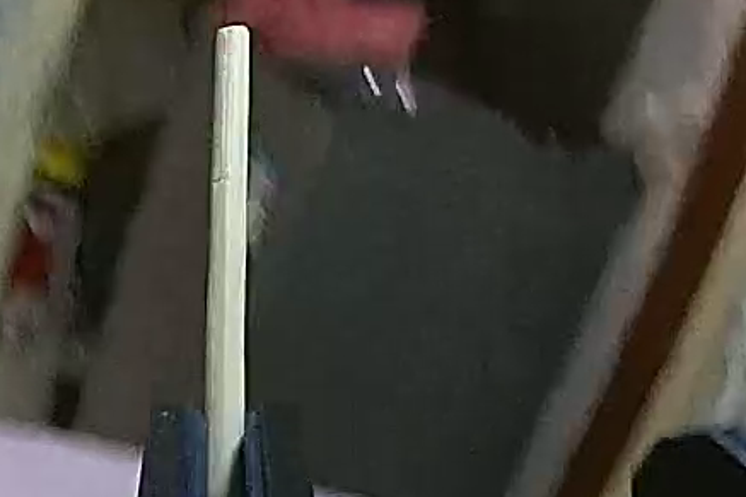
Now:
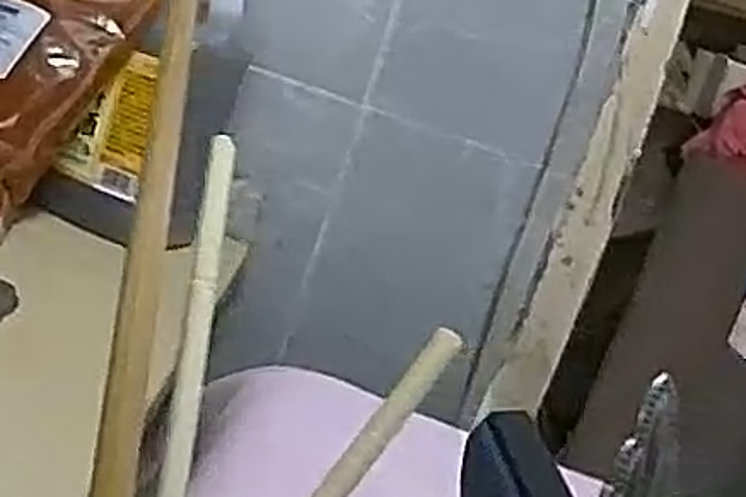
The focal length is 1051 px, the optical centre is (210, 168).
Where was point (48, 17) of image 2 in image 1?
out of view
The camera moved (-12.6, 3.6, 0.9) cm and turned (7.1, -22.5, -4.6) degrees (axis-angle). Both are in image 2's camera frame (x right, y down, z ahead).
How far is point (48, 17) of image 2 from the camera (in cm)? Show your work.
Match in image 1: out of view, so can't triangulate
Depth by eye ≈ 62.3 cm
